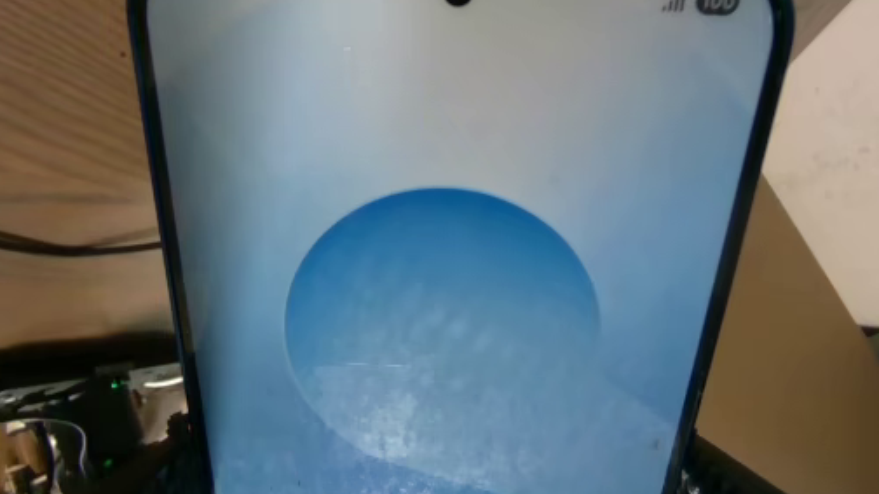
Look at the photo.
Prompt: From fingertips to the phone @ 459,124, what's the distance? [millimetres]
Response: 57 mm

